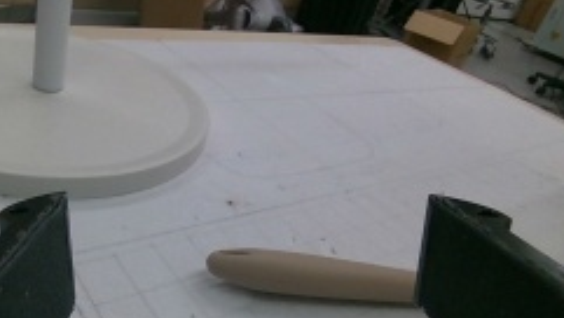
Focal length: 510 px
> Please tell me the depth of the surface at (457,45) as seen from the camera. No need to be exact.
3.08 m.
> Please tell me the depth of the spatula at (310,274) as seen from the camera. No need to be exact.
0.22 m.
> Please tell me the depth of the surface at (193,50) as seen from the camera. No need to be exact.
0.49 m.
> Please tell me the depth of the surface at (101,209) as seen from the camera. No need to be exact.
0.24 m.
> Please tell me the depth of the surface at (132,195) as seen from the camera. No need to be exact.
0.26 m.
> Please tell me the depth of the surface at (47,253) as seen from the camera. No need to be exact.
0.08 m.
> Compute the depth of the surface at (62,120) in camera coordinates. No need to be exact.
0.28 m.
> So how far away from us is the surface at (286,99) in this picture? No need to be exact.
0.44 m.
